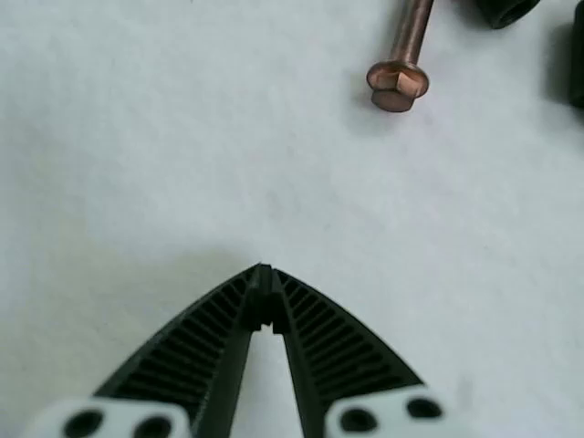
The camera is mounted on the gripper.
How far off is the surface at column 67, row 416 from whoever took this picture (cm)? About 7.0 cm from the camera.
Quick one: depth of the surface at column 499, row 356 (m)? The surface at column 499, row 356 sits about 0.139 m away.
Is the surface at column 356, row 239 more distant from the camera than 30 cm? Nope.
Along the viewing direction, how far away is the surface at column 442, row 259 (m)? Its depth is about 0.145 m.
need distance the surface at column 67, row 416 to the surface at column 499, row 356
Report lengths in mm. I get 128 mm.
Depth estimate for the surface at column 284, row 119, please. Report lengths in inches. Looks like 6.2 in.
